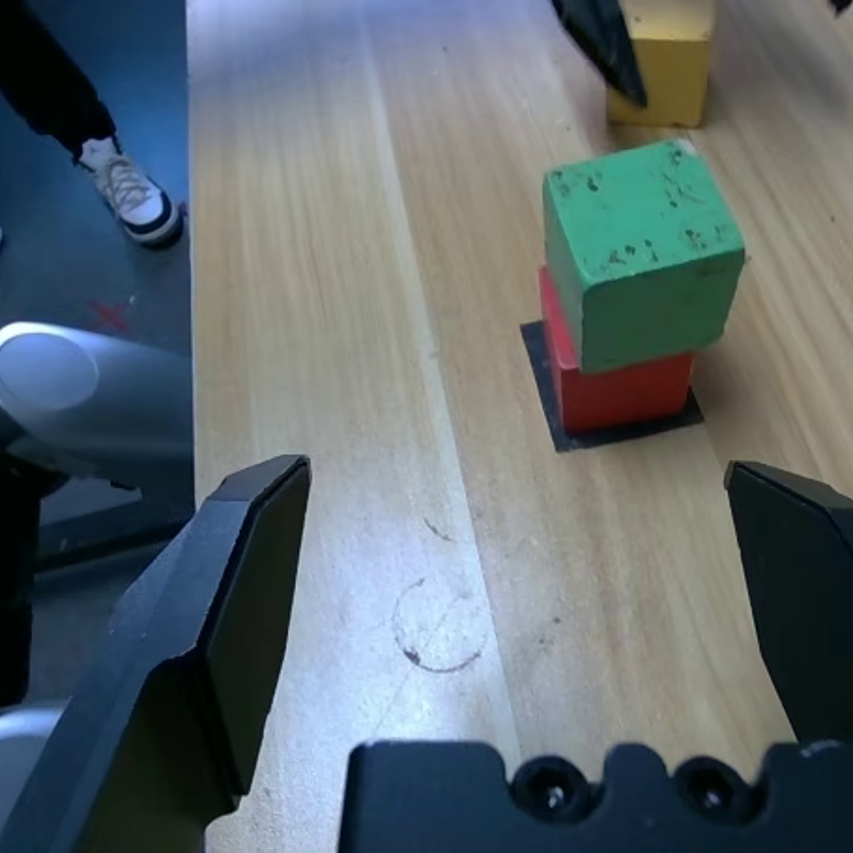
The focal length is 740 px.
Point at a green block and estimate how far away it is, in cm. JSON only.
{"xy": [644, 238], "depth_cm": 17.6}
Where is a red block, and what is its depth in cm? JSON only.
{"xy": [648, 391], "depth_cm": 22.3}
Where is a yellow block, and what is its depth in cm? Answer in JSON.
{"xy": [668, 28], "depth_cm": 27.0}
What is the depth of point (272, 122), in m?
0.339
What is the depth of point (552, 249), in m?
0.201
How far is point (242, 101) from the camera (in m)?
0.350
